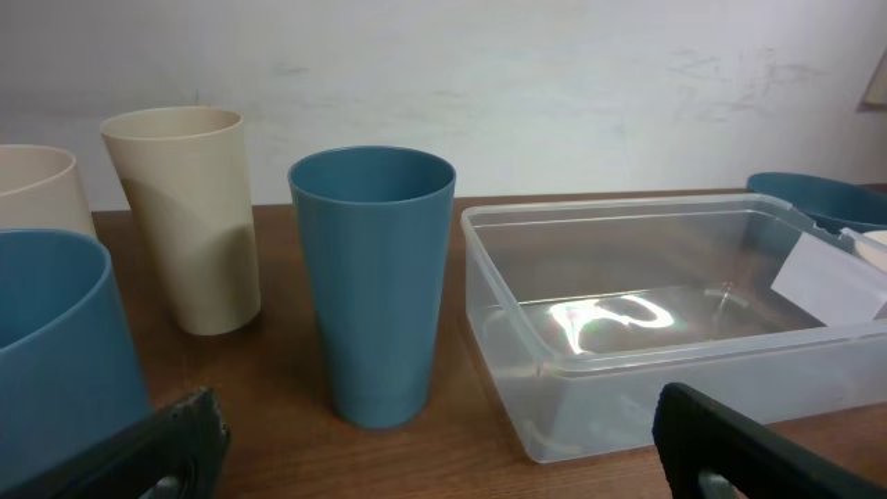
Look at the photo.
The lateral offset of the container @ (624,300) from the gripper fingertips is 17.5 centimeters to the right.
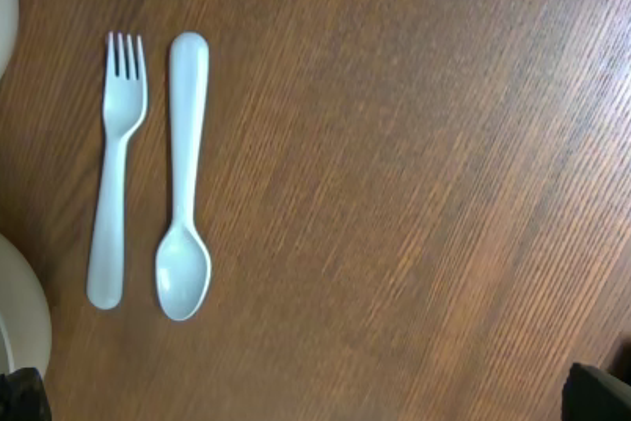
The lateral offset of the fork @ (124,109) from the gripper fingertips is 9.7 centimeters to the left.
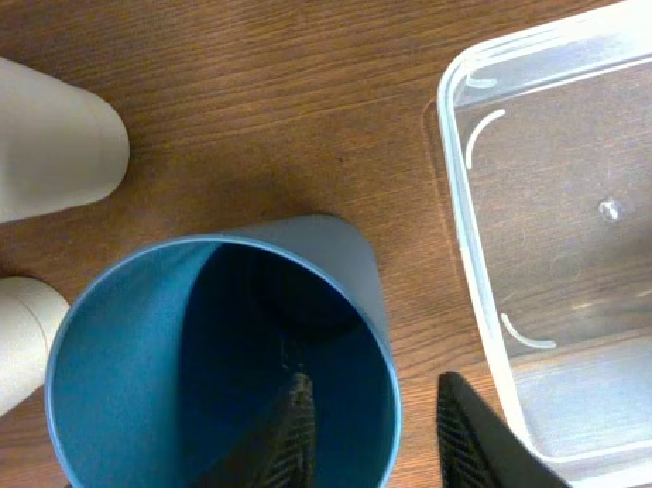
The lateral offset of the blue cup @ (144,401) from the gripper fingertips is 7.1 centimeters to the left.
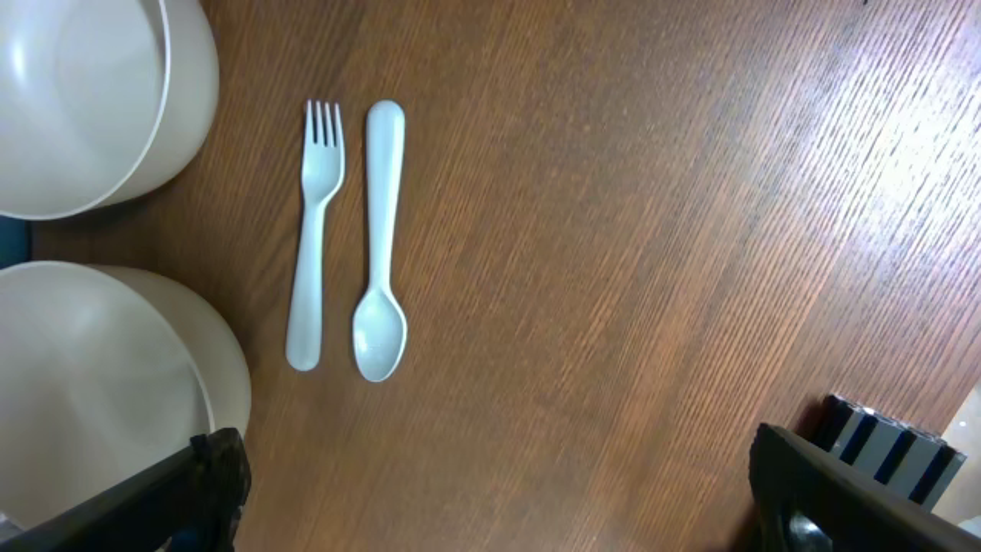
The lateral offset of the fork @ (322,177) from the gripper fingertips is 9.7 centimeters to the left.
